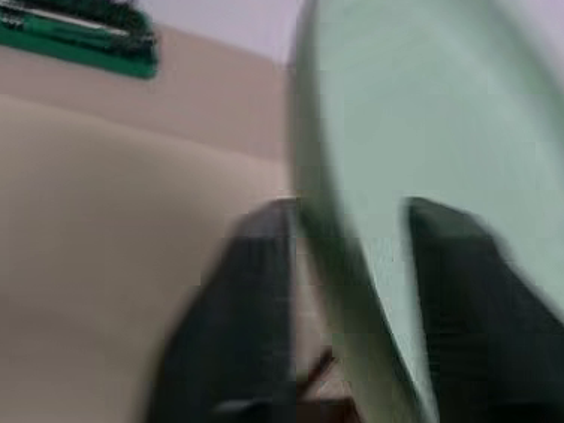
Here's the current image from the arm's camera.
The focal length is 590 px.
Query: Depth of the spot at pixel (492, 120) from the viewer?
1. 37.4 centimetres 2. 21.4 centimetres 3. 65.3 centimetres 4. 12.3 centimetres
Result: 2
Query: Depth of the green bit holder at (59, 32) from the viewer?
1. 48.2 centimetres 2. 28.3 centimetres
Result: 1
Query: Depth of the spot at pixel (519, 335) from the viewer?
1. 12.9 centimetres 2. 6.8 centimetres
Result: 2
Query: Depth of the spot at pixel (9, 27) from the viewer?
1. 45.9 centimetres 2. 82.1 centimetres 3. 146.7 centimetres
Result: 1
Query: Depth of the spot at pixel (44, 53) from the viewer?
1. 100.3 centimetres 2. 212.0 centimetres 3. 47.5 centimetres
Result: 3
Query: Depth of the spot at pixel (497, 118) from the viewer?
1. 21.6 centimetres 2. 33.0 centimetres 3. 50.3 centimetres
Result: 1
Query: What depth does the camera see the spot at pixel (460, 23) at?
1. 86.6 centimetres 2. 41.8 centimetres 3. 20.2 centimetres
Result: 3
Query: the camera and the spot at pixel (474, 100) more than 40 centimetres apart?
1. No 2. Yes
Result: 1
